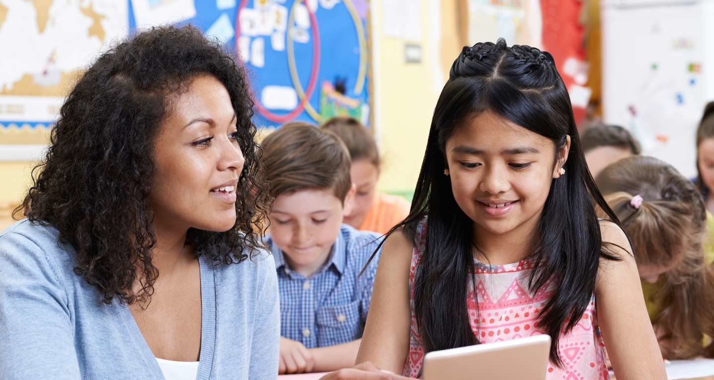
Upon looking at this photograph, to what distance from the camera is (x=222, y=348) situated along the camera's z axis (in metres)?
1.18

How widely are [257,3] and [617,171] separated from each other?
197 centimetres

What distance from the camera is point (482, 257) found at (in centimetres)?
134

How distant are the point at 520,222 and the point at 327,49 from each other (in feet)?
8.58

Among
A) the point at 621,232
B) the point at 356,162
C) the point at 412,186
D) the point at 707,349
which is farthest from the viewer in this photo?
the point at 412,186

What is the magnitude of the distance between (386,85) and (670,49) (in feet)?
6.86

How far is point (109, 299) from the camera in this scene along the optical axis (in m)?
1.07

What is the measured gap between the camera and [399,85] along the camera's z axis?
4.04 metres

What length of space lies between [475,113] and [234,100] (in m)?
0.38

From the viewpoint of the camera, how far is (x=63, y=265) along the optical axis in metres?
1.06

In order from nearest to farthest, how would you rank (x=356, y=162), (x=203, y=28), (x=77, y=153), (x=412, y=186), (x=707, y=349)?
(x=77, y=153) < (x=707, y=349) < (x=356, y=162) < (x=203, y=28) < (x=412, y=186)

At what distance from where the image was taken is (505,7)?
4.52 meters

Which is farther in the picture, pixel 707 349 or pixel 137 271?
pixel 707 349

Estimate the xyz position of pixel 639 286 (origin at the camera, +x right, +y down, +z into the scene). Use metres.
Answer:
(0.47, 0.16, 1.26)

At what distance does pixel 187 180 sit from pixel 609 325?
71cm

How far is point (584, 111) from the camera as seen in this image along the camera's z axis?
5.21 m

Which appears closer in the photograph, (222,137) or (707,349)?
(222,137)

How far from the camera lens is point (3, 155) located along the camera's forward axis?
2570 millimetres

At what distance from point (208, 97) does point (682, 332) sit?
4.24 ft

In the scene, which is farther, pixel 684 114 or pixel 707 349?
pixel 684 114

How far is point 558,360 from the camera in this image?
1275 mm

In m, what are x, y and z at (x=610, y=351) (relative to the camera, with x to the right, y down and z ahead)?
(0.41, 0.26, 1.24)

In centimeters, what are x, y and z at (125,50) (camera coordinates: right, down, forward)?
(-34, -21, 113)
